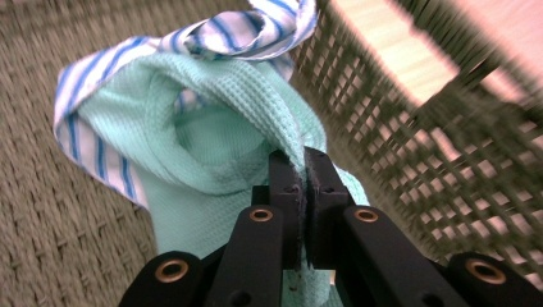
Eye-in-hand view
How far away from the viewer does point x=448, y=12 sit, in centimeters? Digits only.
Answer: 10.7
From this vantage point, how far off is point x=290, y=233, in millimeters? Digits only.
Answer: 81
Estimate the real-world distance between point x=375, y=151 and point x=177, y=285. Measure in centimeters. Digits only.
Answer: 16.6
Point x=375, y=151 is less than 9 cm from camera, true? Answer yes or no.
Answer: No
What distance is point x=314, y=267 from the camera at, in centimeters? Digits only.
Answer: 8.3
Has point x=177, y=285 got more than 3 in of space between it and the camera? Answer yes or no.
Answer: No
